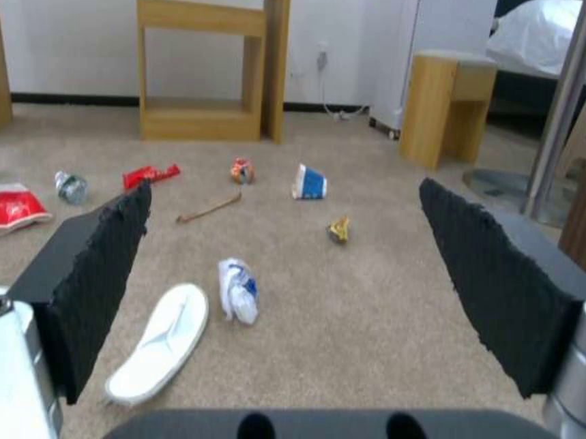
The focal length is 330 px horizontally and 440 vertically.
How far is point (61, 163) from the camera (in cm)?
123.9
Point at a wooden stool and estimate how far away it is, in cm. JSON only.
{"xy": [451, 83], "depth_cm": 147.0}
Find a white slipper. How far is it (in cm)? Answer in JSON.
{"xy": [179, 318], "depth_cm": 62.2}
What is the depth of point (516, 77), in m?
2.474
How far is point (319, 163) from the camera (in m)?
1.510
